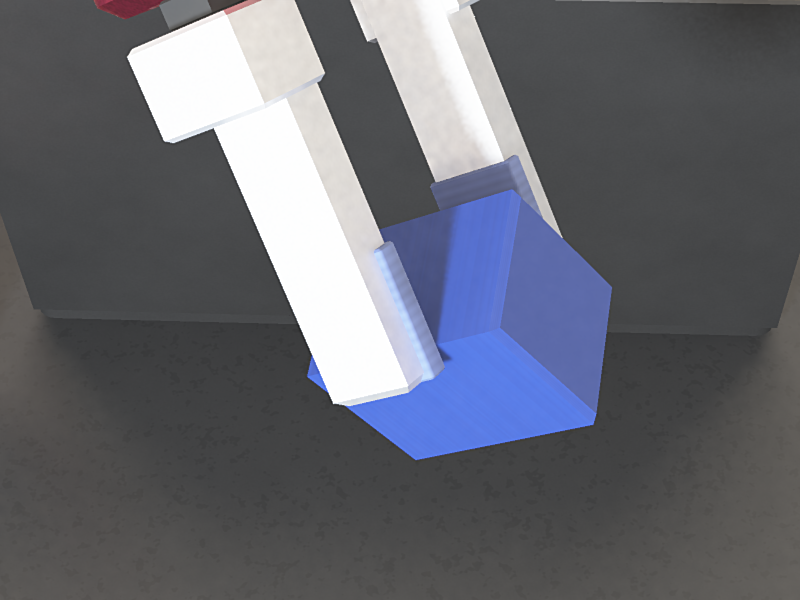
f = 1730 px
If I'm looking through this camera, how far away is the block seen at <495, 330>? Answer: 33.7 cm
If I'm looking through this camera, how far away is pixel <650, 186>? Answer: 72.0 cm
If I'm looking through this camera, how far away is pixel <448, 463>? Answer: 75.8 cm
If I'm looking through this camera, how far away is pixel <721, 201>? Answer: 72.7 cm
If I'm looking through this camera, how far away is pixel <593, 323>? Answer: 36.6 cm
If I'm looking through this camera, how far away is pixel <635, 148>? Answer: 70.0 cm
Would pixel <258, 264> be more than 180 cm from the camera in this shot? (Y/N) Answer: N
